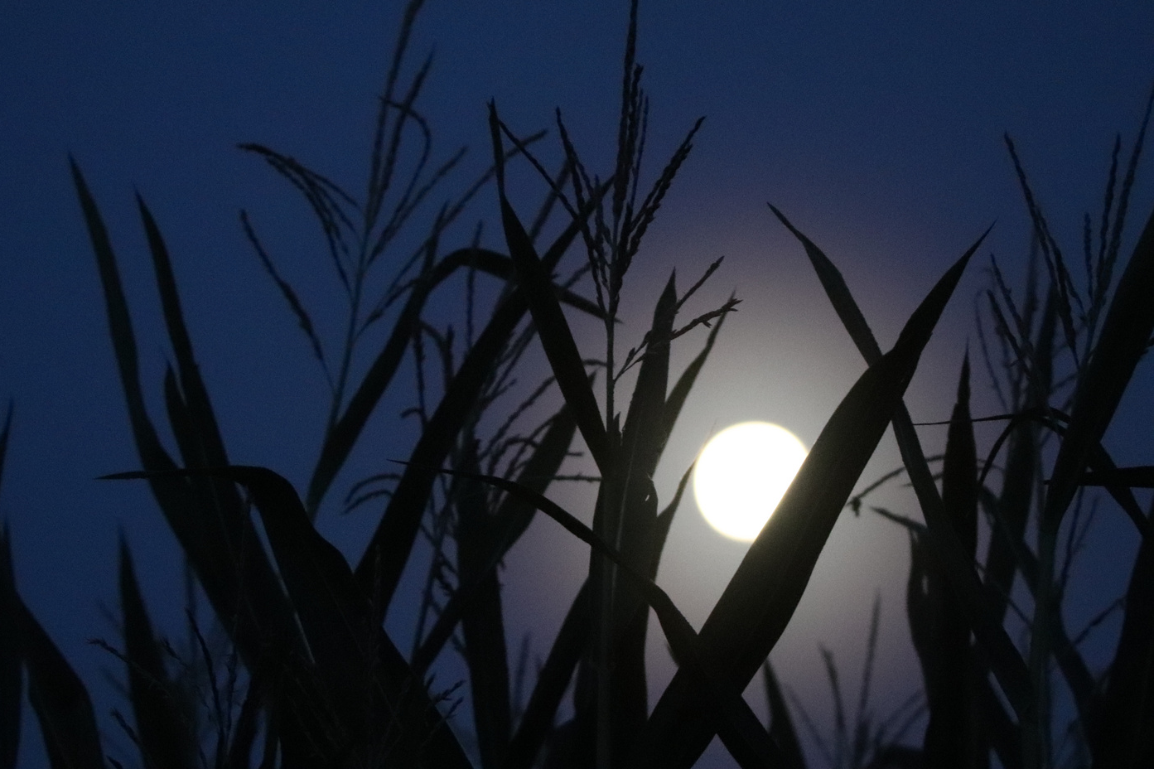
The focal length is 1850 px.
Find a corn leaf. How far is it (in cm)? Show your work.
Position in the image: (190, 500)
Endpoints: (70, 157), (267, 665)
Size in the image = √((267 − 70)² + (665 − 157)²) = 545 px
Actual size ≈ 48.0 cm
Distance = focal length × actual size ÷ size in the image = 1850 × 48.0 ÷ 545 = 162.9 cm
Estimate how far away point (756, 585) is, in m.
1.252
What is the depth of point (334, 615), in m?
1.347
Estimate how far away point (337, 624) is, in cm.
134.7
